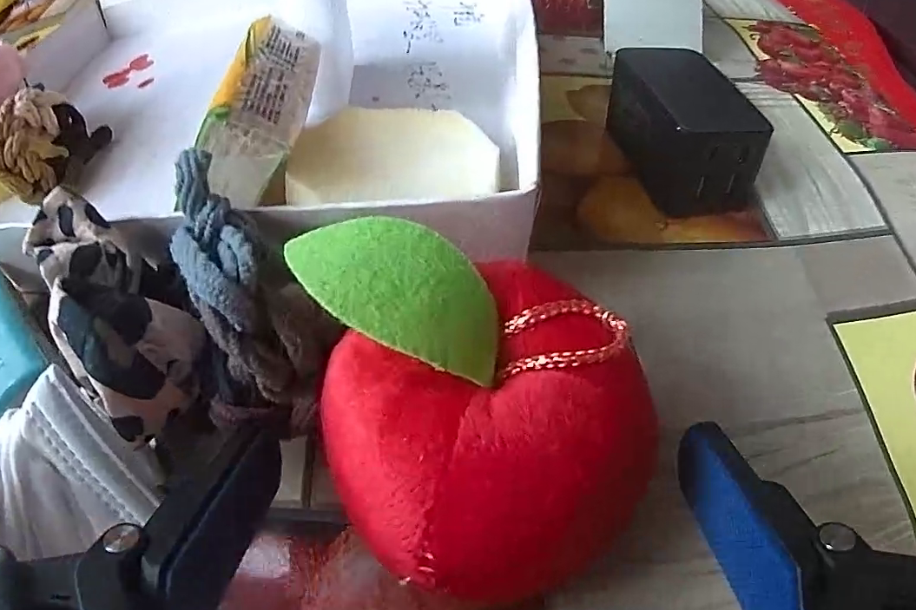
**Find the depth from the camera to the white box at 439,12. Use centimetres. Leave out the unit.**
29.0

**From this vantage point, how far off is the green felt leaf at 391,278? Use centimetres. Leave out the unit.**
9.4

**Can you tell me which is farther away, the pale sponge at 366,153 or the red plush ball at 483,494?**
pale sponge

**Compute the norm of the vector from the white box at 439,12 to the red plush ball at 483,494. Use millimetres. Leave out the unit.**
285

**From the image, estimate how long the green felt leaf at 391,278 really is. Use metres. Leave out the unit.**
0.042

